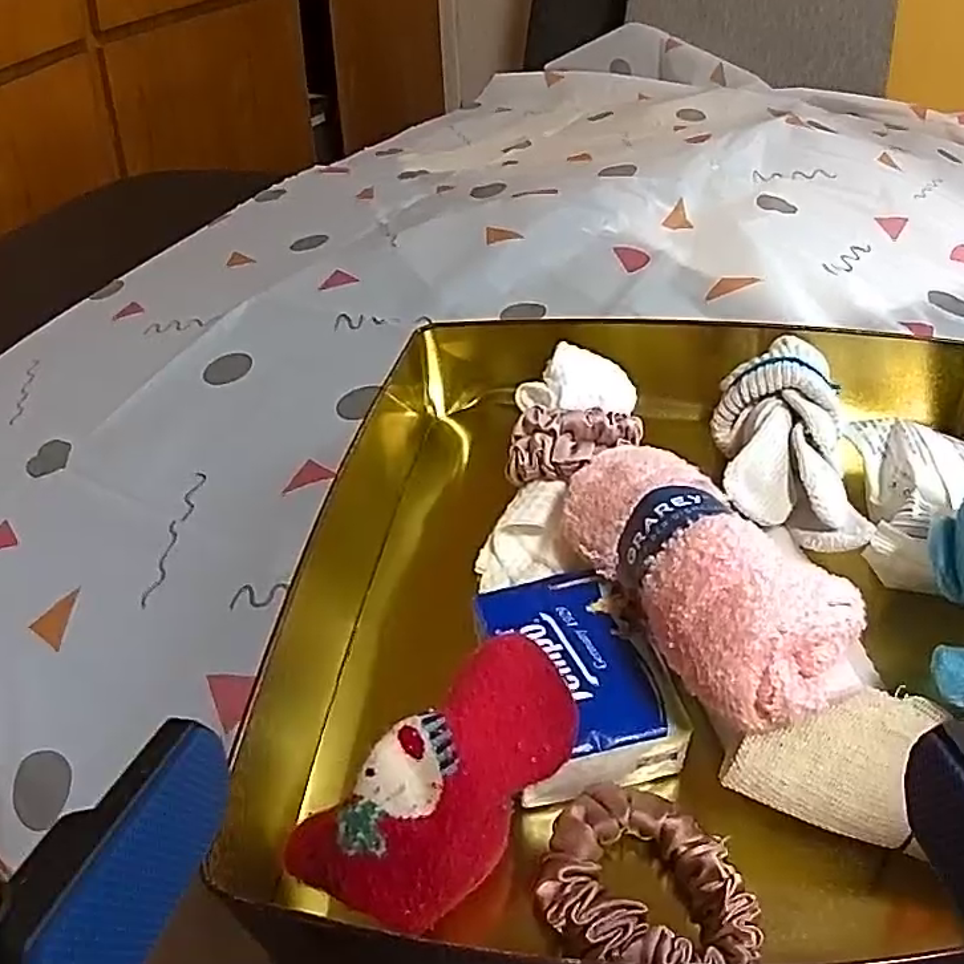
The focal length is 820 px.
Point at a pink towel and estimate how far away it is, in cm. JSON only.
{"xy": [752, 626], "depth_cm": 19.9}
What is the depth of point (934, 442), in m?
0.318
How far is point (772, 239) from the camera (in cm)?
50.3
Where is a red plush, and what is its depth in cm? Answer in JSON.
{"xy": [420, 830], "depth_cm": 18.6}
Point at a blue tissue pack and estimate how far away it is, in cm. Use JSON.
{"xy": [634, 728], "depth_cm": 22.9}
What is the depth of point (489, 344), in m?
0.377
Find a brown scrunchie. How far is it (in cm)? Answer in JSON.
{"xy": [611, 931], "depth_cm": 18.3}
